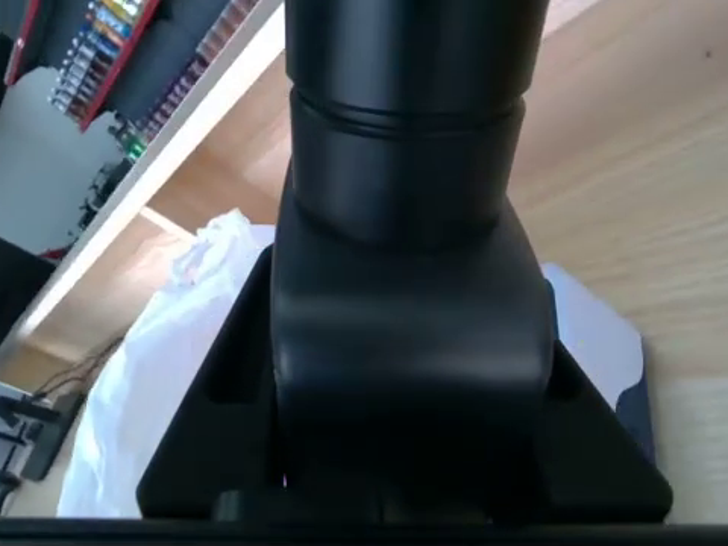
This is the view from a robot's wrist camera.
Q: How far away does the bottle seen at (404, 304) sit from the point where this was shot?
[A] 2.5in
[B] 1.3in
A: [A] 2.5in
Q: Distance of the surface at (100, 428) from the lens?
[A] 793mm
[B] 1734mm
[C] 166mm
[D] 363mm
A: [D] 363mm
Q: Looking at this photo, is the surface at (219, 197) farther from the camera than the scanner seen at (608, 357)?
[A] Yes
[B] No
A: [A] Yes
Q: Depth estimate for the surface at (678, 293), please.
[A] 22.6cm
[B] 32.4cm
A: [A] 22.6cm
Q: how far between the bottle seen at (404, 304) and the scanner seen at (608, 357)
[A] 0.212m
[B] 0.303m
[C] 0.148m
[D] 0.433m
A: [C] 0.148m
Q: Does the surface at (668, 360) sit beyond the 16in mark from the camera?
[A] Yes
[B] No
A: [B] No
